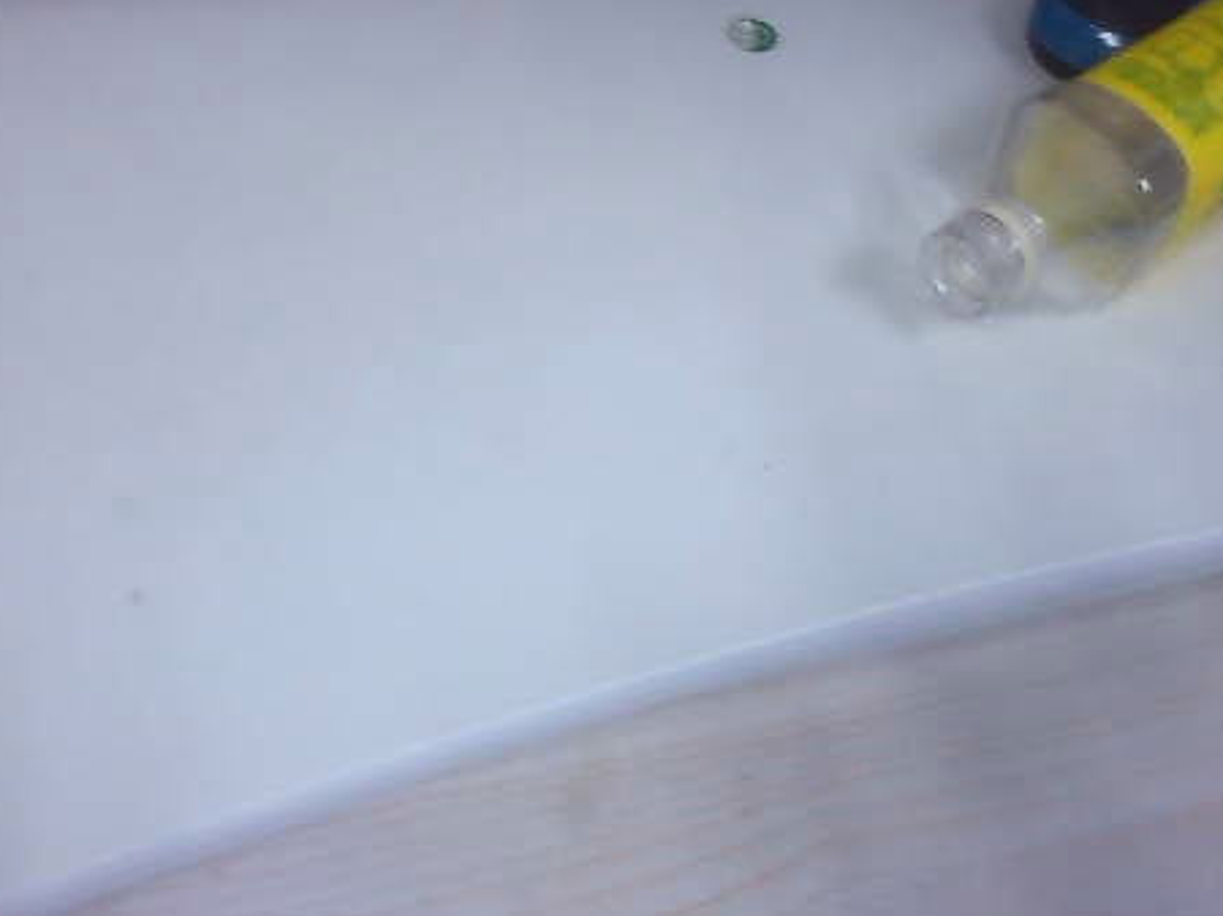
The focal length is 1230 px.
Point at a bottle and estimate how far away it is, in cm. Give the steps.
Pixel: (1126, 153)
Opposite edges: (1079, 79), (1195, 226)
Apparent size = √((1195 − 1079)² + (226 − 79)²) = 187 px
Physical size ≈ 5.8 cm
Distance from the camera = focal length × physical size / apparent size = 1230 × 5.8 / 187 = 38.1 cm
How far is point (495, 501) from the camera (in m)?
0.334
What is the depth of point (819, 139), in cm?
42.9
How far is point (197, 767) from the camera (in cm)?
28.5
